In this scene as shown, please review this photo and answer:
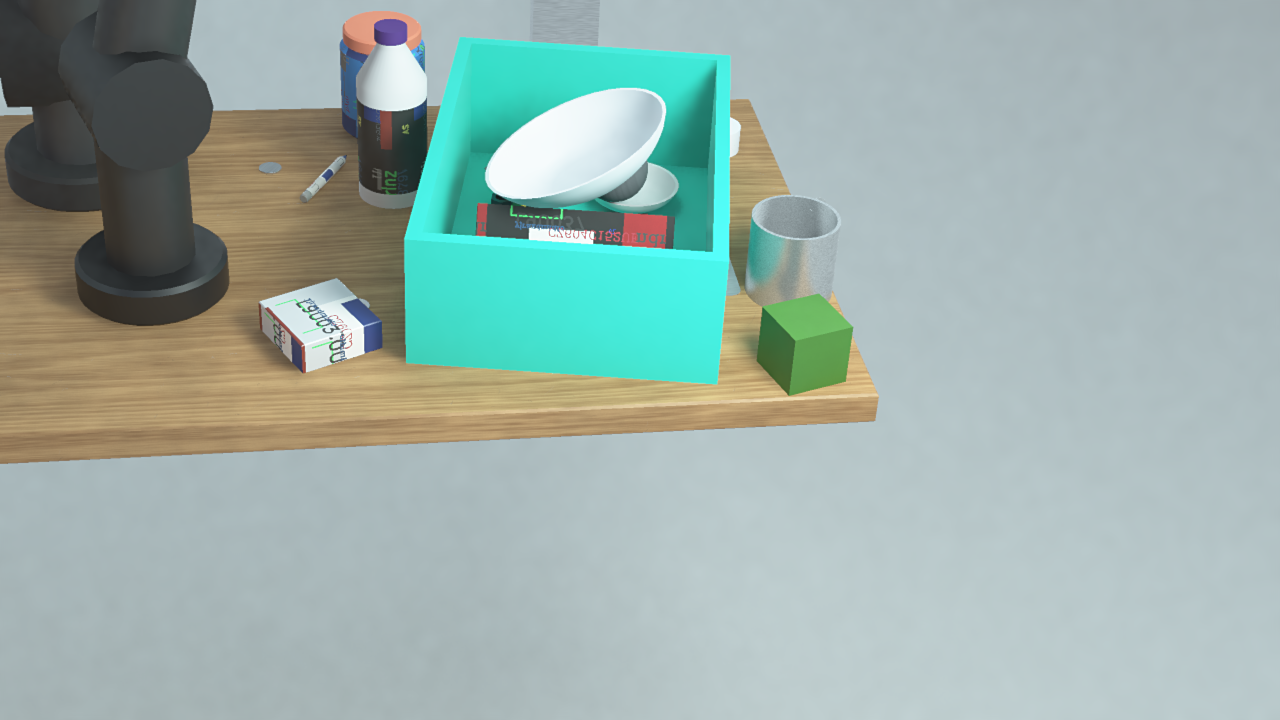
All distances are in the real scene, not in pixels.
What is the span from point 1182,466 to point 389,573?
1.249 meters

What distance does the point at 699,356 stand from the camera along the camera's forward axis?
1631mm

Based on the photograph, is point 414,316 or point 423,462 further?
point 423,462

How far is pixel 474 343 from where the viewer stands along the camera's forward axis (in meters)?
1.633

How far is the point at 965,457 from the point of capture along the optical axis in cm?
308.4

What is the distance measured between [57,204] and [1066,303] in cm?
210.3

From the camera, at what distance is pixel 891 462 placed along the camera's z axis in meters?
3.062

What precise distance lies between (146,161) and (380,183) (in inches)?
11.52

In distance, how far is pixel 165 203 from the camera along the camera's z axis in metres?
1.640

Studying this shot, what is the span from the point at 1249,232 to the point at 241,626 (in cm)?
207.3

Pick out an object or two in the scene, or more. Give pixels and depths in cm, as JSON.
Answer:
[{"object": "box", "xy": [575, 226], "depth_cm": 169.2}, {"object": "cube", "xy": [804, 344], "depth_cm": 161.4}]

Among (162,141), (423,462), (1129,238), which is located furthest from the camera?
(1129,238)

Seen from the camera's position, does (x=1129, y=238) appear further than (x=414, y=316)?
Yes

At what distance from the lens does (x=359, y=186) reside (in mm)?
1867

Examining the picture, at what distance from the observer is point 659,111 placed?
171.0cm

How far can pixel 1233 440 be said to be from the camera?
3.161 m

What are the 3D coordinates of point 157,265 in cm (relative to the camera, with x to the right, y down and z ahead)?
(-40.7, -8.0, 166.7)

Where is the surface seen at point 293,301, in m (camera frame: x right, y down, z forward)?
(-0.292, -0.049, 1.664)
